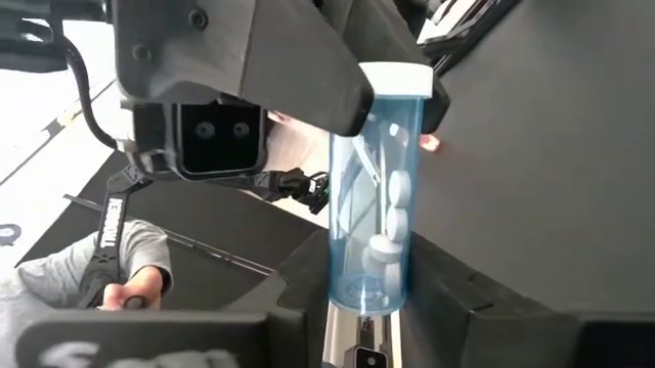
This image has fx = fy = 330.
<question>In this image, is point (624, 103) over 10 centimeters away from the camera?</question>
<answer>Yes</answer>
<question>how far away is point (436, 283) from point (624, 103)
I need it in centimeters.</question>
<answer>31 centimeters</answer>
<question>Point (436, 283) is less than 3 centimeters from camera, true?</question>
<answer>No</answer>
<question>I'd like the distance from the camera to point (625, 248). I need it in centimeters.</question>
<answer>23 centimeters</answer>
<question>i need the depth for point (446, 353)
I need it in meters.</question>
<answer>0.07 meters</answer>
